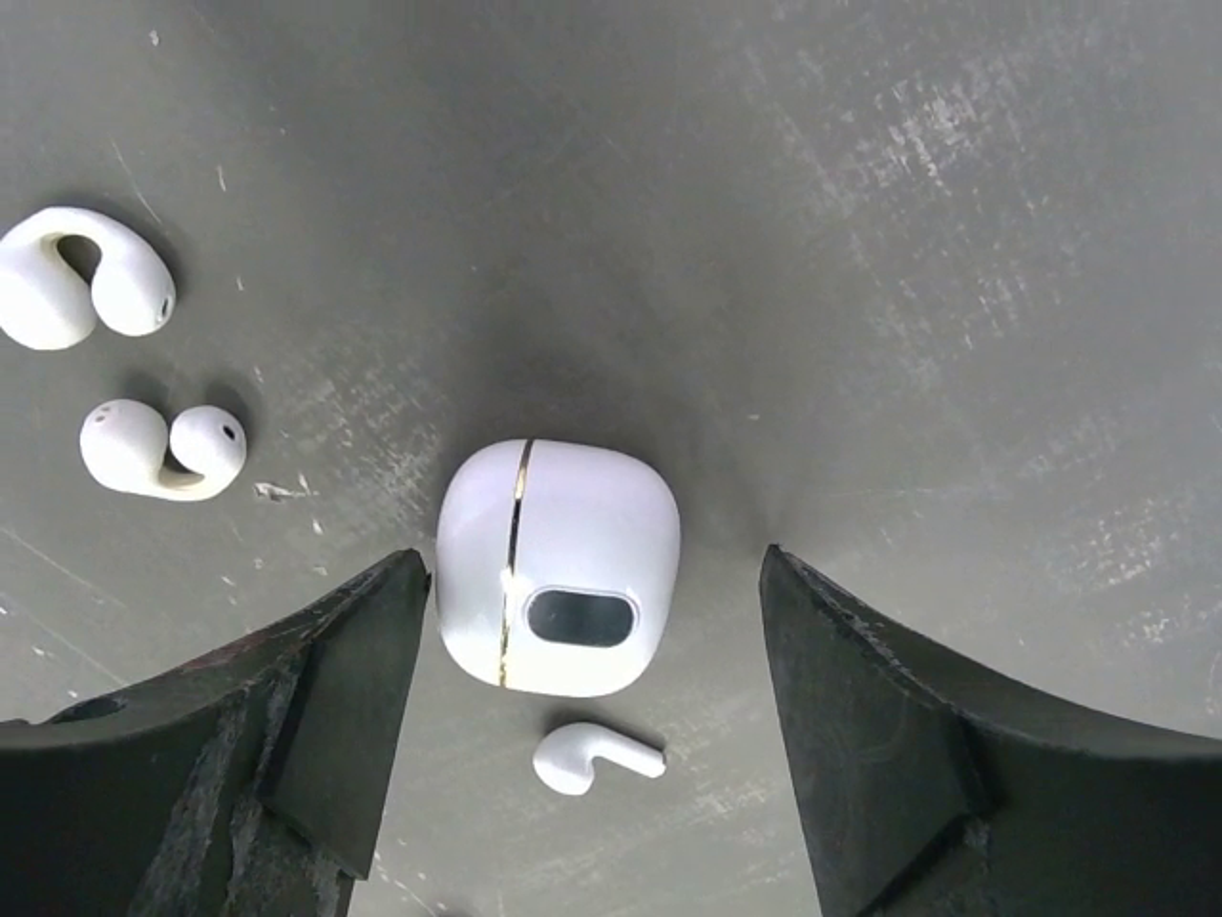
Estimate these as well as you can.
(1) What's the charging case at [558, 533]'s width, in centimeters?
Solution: 4.4 cm
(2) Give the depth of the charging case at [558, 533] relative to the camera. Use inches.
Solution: 5.1 in
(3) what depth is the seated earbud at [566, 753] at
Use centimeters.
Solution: 17.6 cm
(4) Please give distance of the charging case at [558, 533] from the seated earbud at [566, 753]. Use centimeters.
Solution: 7.3 cm
